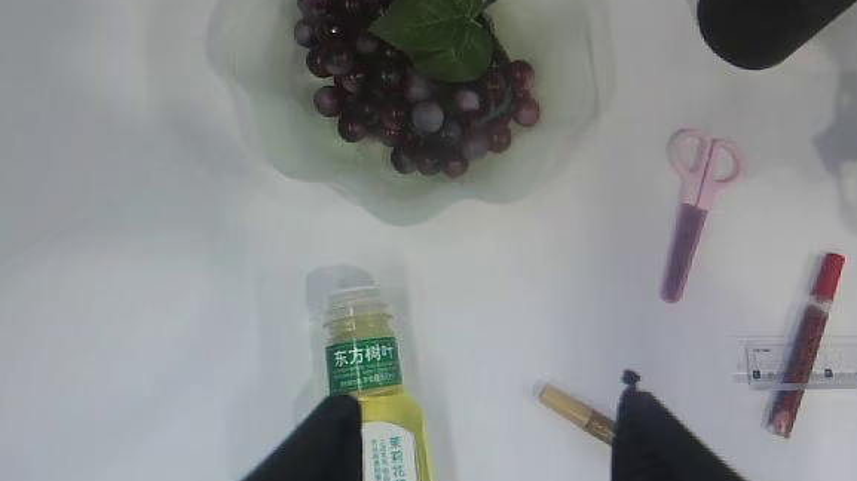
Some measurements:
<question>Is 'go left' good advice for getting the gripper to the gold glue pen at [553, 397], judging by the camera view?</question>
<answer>No</answer>
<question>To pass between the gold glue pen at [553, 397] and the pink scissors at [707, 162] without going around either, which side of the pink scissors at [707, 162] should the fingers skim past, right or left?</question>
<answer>Left</answer>
